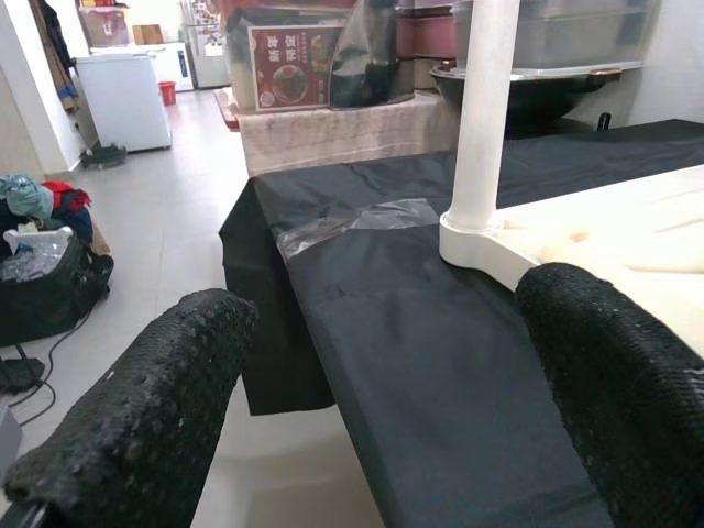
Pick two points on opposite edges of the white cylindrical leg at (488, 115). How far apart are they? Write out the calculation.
Physical span ~ 3.3 cm
Endpoints: (462, 112), (504, 118)
Apparent span = sqrt((504 - 462)**2 + (118 - 112)**2) = 42 px
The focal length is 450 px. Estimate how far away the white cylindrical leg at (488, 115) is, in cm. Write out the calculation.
Distance = focal length * physical span / apparent span = 450 * 3.3 / 42 = 35.4 cm
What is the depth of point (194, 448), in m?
0.07
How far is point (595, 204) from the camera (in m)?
0.42
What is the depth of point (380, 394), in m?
0.27
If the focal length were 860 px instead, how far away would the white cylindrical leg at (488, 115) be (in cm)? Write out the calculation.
Distance = focal length * physical span / apparent span = 860 * 3.3 / 42 = 67.6 cm
